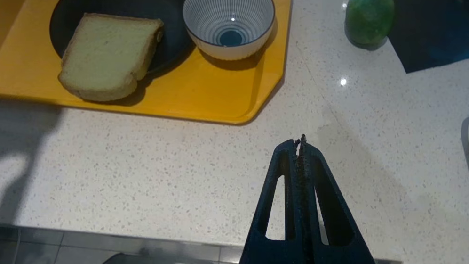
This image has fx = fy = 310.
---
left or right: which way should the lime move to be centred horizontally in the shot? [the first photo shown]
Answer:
left
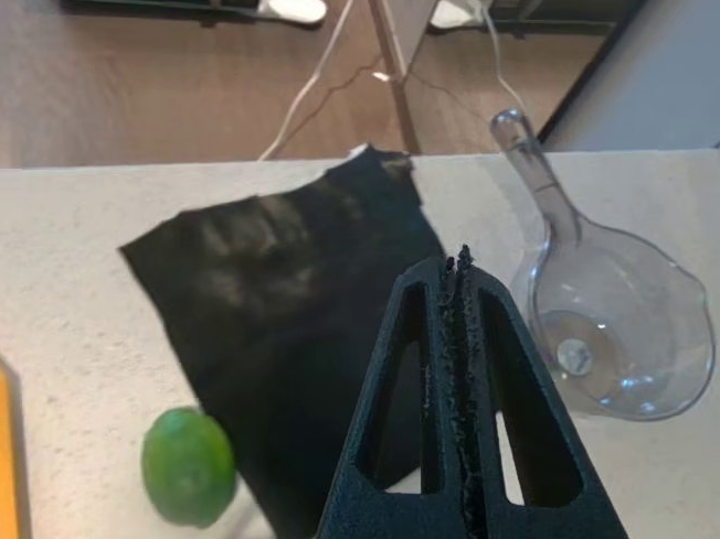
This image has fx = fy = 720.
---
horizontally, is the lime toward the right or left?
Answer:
left
